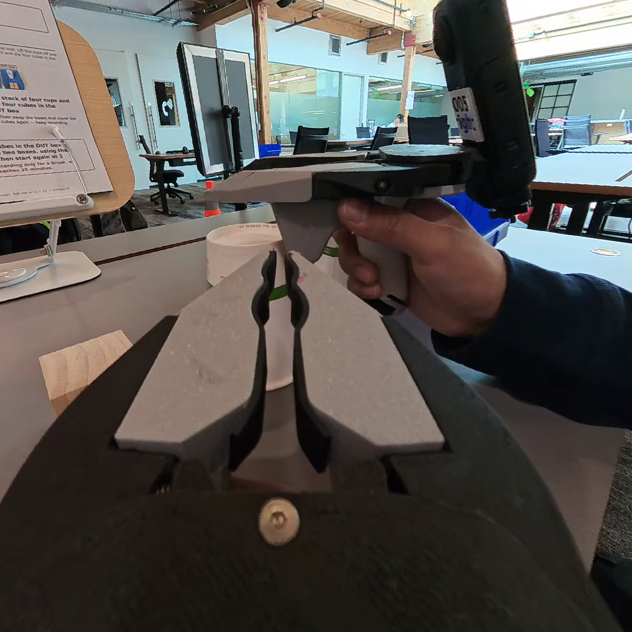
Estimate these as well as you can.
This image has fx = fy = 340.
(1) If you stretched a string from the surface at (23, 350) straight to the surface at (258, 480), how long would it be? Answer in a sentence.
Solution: The surface at (23, 350) and the surface at (258, 480) are 26.0 cm apart.
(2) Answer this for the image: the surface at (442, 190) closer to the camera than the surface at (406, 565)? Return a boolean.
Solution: False
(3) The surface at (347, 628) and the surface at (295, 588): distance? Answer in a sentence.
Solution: Taking depth into account, the surface at (347, 628) and the surface at (295, 588) are 0.7 cm apart.
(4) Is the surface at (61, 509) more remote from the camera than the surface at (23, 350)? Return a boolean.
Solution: False
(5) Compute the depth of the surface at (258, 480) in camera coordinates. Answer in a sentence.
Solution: The distance between the lens and the surface at (258, 480) is 19.5 cm.
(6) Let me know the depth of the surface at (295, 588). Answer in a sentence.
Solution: The surface at (295, 588) has a depth from the camera of 4.7 cm.
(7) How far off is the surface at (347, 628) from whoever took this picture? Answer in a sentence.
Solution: The surface at (347, 628) lies at roughly 4.5 cm from the camera.
